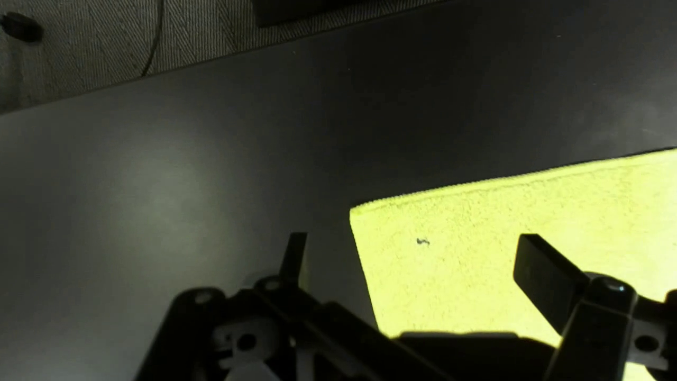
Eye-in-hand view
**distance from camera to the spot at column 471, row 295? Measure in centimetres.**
Roughly 28 cm.

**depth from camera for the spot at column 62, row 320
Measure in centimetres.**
Roughly 32 cm.

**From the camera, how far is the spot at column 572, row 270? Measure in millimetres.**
Roughly 127 mm.

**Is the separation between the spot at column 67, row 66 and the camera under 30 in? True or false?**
False.

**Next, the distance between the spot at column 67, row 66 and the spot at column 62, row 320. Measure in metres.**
Roughly 1.00 m.

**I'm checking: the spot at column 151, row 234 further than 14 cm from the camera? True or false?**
True.

